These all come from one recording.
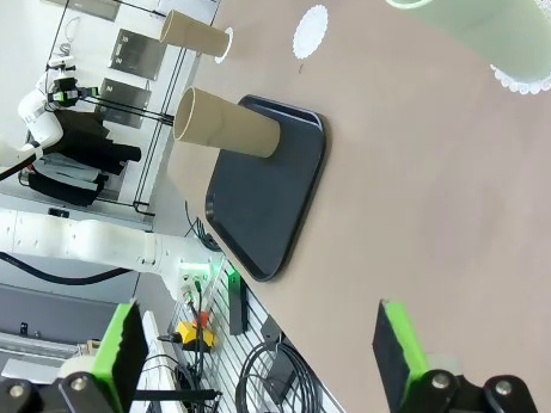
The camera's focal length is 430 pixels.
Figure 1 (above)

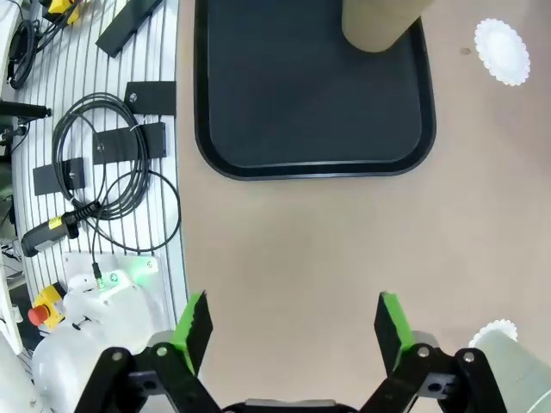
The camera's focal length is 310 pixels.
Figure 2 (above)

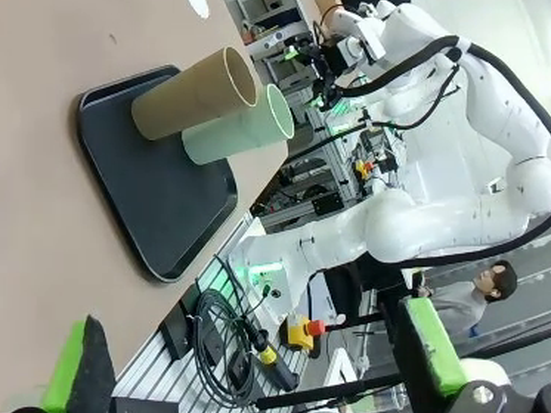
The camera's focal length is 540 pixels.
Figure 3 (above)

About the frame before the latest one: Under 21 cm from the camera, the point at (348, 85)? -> nope
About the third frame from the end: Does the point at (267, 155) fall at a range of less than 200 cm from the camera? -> yep
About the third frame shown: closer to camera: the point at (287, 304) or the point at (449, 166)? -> the point at (287, 304)
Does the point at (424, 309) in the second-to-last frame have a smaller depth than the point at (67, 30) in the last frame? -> yep
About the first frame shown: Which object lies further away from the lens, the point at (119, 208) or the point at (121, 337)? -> the point at (119, 208)
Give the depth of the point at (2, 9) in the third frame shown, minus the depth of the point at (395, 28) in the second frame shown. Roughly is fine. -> 28 cm
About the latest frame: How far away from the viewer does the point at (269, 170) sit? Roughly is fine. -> 113 cm
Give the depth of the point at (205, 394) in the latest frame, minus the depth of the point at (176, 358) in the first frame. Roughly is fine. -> -31 cm
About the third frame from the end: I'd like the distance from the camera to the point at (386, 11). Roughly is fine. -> 51 cm
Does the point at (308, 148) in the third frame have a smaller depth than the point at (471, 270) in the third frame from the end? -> nope
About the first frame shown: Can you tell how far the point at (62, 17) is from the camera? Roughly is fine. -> 364 cm
